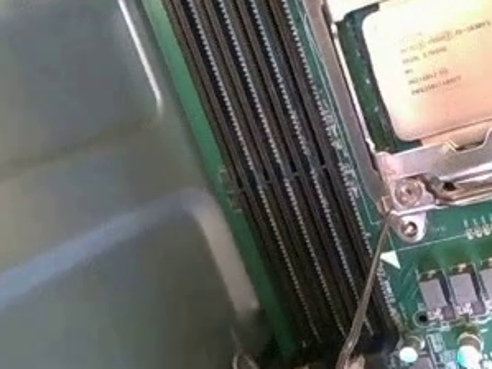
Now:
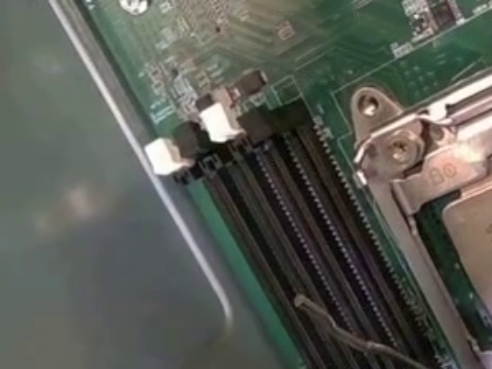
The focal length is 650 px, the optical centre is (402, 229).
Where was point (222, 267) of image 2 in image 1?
[160, 67]
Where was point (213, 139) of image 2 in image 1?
out of view
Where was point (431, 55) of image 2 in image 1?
out of view
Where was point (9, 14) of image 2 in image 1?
out of view
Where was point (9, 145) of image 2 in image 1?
out of view
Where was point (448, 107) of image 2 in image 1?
out of view
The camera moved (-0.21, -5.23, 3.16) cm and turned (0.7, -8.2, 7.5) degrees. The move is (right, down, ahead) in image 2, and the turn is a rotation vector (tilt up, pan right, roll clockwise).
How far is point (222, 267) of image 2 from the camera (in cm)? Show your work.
In image 1: (160, 67)
Lens distortion: small
Without the rotation = (160, 67) rotated by (-0.7, 8.2, -7.5) degrees = (244, 108)
Shift in y = 108 - 267 = -159 px
Pixels from centre = 108 - 229 = -121 px
Depth = (focal length * move down - pixels from centre * move ahead) / shift = (650 * (-5.23) - (-121) * 3.16) / (-159) = (-3399.5 - (-382.36)) / (-159) = -3017.14 / (-159) = 19.0 cm
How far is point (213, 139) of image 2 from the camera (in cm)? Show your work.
In image 1: out of view, so can't triangulate
Estimated depth: about 15.4 cm
